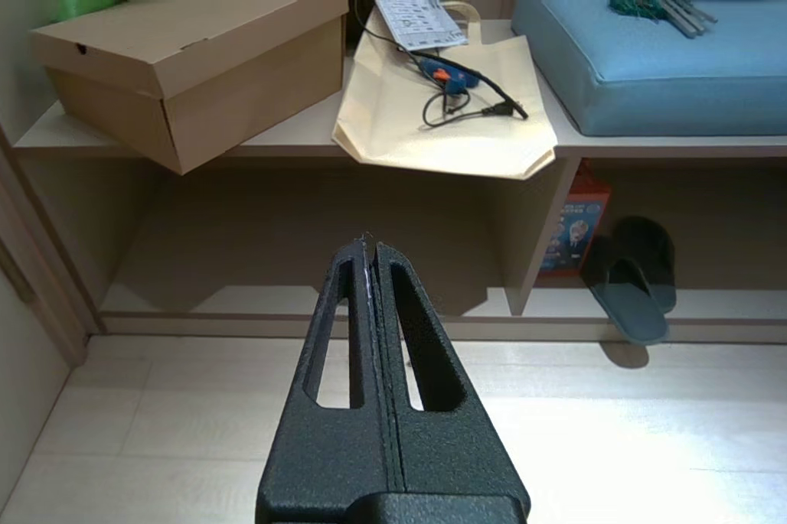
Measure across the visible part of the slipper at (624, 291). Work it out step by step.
True size ≈ 9.4 cm
Endpoints: (602, 307), (645, 278)
Apparent size = √((645 - 602)² + (307 - 278)²) = 52 px
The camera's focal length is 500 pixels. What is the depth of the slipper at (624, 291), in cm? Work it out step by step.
Distance = focal length · true size / apparent size = 500 · 9.4 / 52 = 90.4 cm
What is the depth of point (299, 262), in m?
1.042
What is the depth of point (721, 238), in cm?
105.9
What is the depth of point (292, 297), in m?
0.978
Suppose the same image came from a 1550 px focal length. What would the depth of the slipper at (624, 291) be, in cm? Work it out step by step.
Distance = focal length · true size / apparent size = 1550 · 9.4 / 52 = 280.2 cm
